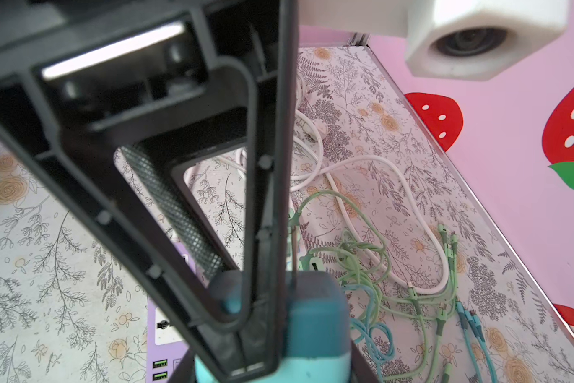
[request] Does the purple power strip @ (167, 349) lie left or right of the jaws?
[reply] That's left.
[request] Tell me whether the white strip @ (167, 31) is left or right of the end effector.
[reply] For the white strip @ (167, 31), it's left.
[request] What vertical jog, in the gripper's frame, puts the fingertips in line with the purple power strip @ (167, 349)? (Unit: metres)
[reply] Shift 0.159 metres down.
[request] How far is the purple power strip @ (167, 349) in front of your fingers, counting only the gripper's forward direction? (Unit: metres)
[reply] The purple power strip @ (167, 349): 0.119 metres.
